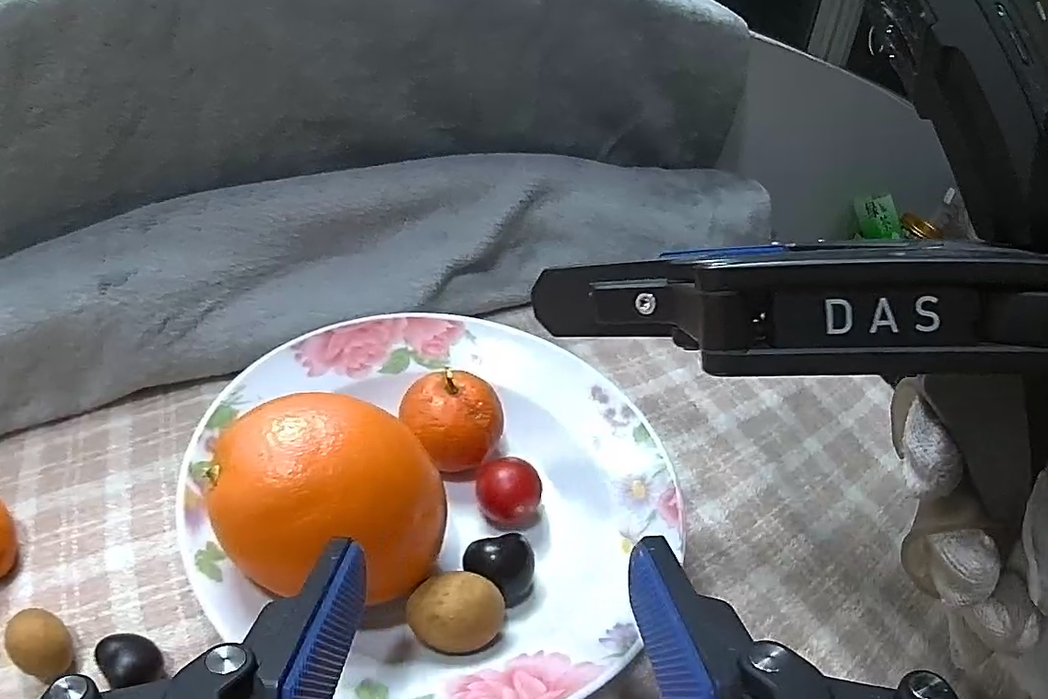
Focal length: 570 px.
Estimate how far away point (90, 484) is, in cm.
19.6
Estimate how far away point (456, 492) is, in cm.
22.2
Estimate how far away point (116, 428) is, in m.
0.22
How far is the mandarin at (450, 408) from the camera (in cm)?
22.1
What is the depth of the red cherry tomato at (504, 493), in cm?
21.0
